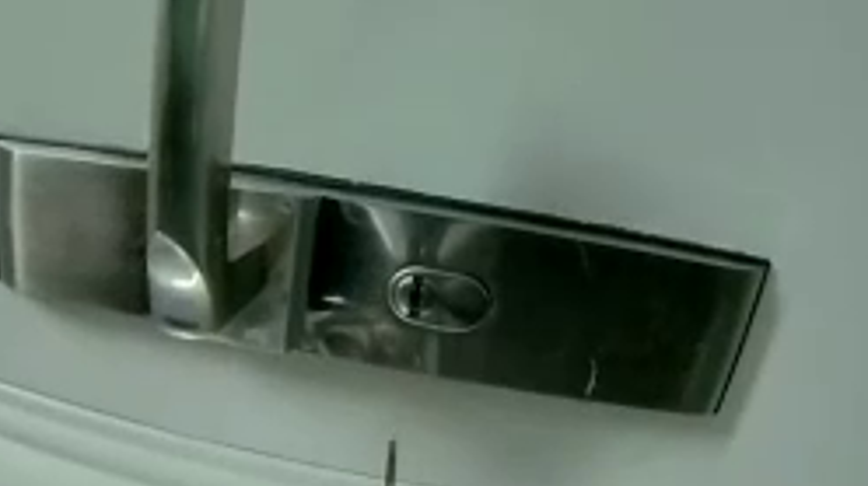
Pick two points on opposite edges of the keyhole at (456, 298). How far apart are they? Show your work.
Real span ≈ 3.8 cm
Edge pixels: (390, 298), (495, 298)
Span in the image = 495 − 390 = 105 px
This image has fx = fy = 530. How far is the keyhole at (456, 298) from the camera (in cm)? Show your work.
Depth = focal length × real span / span in the image = 530 × 3.8 / 105 = 19.2 cm
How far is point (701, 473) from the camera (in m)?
0.21
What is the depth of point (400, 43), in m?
0.18
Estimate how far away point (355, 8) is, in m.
0.17
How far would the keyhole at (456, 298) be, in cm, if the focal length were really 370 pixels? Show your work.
Depth = focal length × real span / span in the image = 370 × 3.8 / 105 = 13.4 cm
